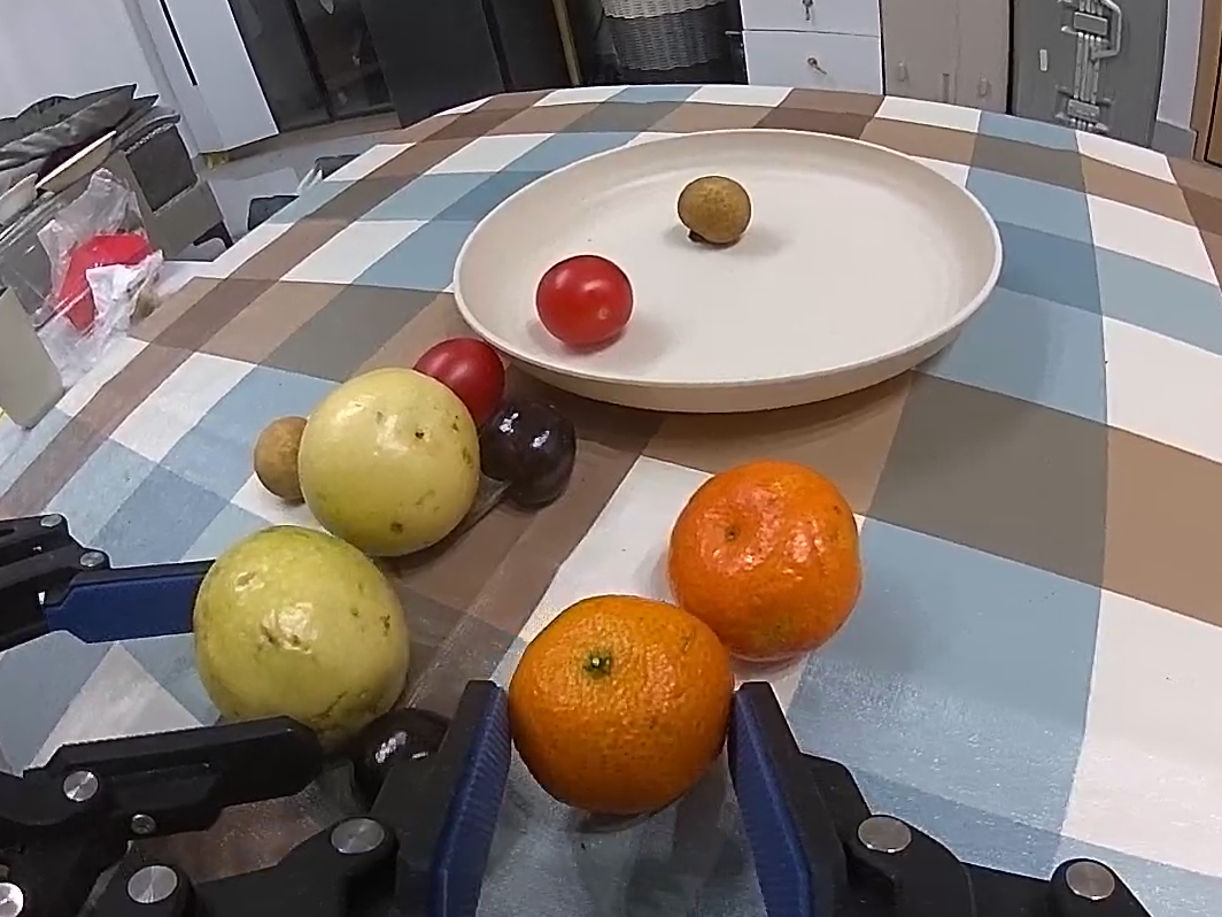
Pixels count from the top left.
Turn the image upside down: which of the red tomato at (x=586, y=298) or the orange at (x=618, y=698) would now appear higher?
The orange.
Suppose the image is a map with north at the bottom. Is the orange at (x=618, y=698) north of the red tomato at (x=586, y=298)?
Yes.
If they were matching objects, which would take up more pixels in this wrist-camera shot, the orange at (x=618, y=698) or the red tomato at (x=586, y=298)?
The orange.
